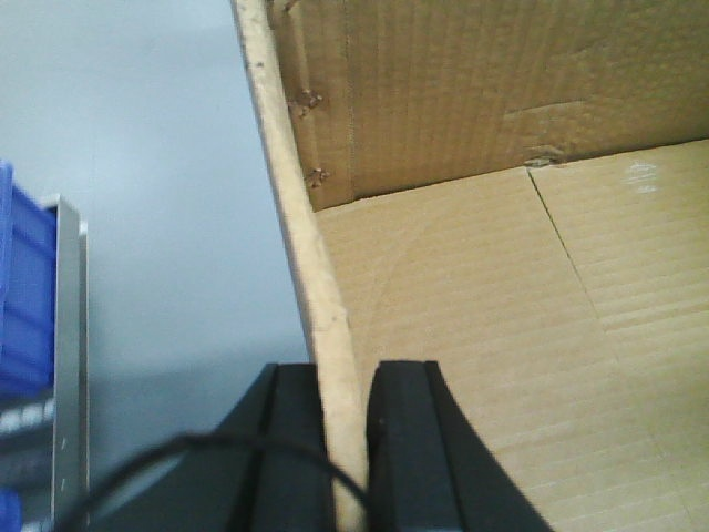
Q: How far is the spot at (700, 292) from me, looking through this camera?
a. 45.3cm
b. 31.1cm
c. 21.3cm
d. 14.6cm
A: b. 31.1cm
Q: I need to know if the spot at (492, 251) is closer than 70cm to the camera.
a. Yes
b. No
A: a. Yes
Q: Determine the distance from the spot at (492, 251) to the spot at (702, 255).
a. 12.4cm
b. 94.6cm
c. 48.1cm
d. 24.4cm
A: a. 12.4cm
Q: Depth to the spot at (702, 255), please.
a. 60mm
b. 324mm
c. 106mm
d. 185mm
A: b. 324mm
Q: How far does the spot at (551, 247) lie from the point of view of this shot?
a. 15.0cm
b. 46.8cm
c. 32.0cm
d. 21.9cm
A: c. 32.0cm
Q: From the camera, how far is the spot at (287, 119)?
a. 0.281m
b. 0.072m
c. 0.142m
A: c. 0.142m
